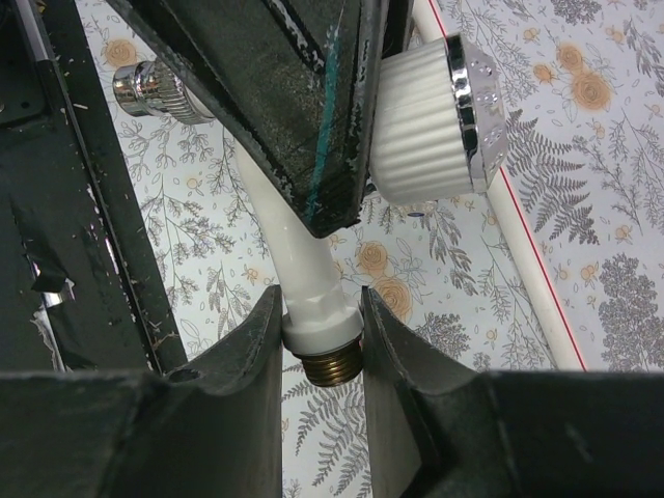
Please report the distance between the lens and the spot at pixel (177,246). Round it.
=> Roughly 35 centimeters from the viewpoint.
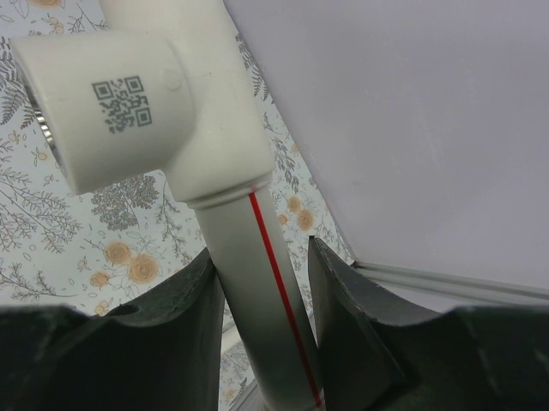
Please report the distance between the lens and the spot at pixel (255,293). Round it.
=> Roughly 11 centimeters from the viewpoint.
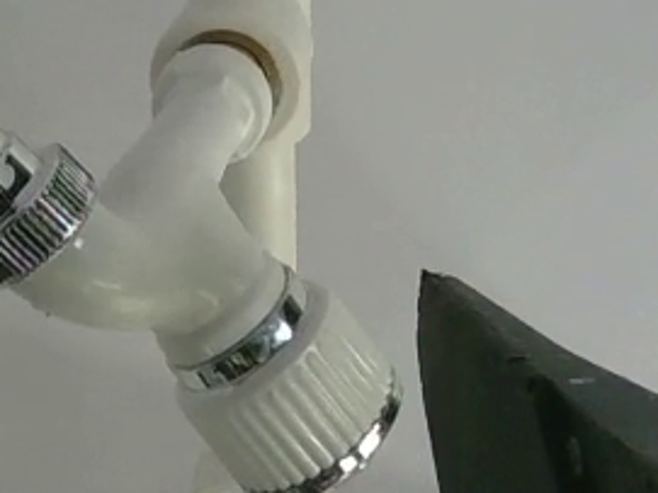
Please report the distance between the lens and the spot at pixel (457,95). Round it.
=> Roughly 57 centimeters from the viewpoint.
